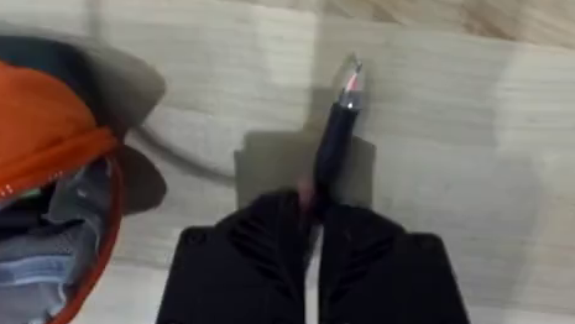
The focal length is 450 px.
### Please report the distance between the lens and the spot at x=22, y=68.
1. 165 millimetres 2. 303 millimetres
1

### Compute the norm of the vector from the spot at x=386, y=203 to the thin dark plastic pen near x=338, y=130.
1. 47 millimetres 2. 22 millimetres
1

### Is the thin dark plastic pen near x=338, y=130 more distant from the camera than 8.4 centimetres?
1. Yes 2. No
1

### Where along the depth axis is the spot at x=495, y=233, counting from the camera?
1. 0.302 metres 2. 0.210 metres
2

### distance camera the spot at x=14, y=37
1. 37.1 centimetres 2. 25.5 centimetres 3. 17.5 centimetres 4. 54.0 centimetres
3

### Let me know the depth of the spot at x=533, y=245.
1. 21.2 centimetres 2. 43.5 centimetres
1

